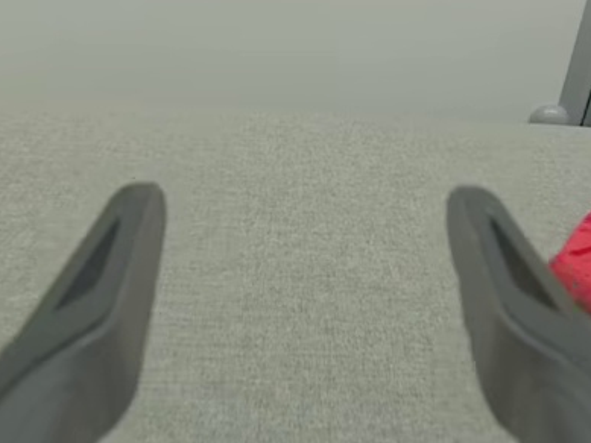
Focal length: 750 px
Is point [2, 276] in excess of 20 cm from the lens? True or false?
True.
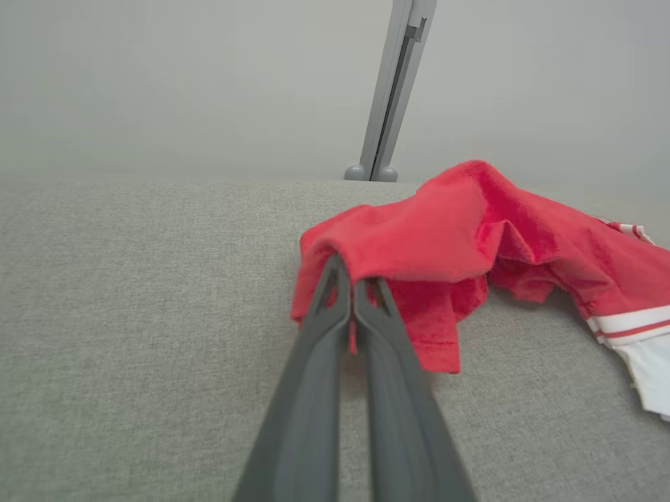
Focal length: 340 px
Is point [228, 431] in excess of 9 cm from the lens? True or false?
True.
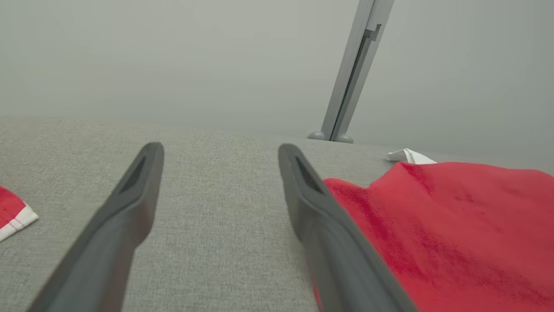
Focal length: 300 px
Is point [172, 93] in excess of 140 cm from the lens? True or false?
False.
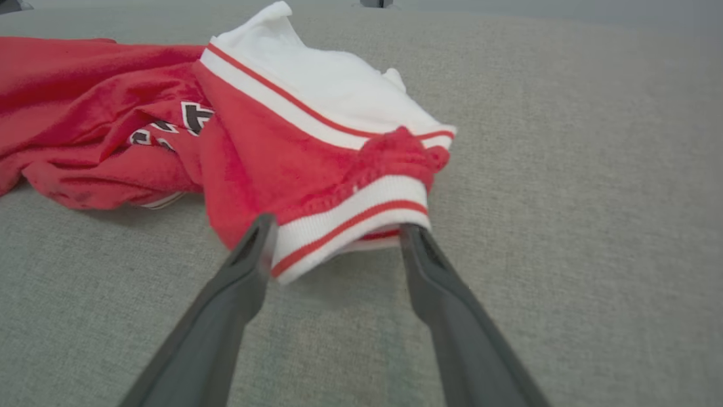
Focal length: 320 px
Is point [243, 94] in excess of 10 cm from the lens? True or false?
True.
